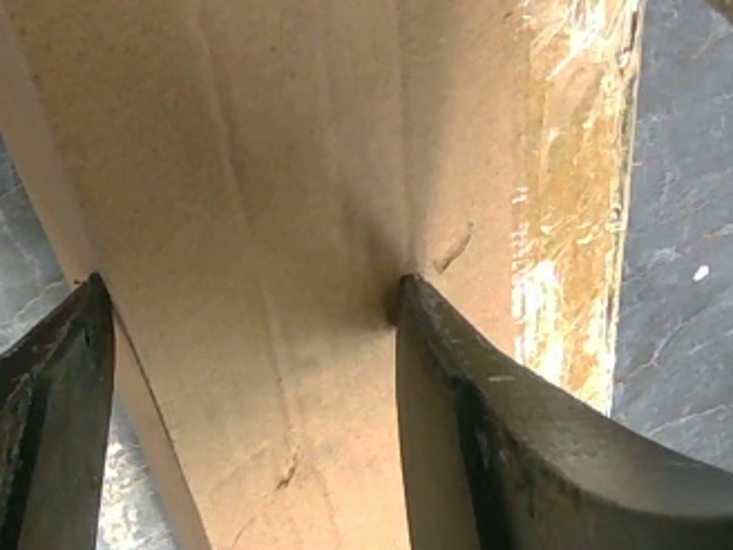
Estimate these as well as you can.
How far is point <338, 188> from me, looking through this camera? It's 124 mm away.
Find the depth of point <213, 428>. It's roughly 136 mm from the lens.
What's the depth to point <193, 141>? 104 mm or so.
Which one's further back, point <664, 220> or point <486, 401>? That's point <664, 220>.
